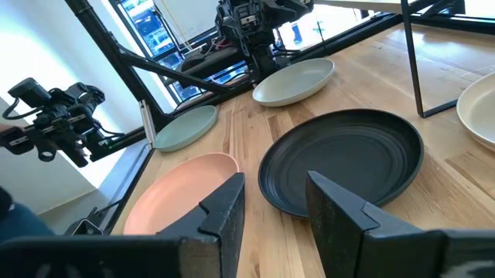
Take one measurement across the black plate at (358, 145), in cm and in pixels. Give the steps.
Real size ≈ 19.4 cm
Edges: (258, 174), (423, 148)
Size in pixels = sqrt((423 - 258)^2 + (174 - 148)^2) = 167 px
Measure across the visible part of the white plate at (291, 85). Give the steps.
Real size ≈ 19.0 cm
Edges: (255, 100), (334, 66)
Size in pixels = sqrt((334 - 255)^2 + (100 - 66)^2) = 86 px
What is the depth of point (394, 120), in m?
0.317
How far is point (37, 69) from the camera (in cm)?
251.5
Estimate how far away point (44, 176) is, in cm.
273.5
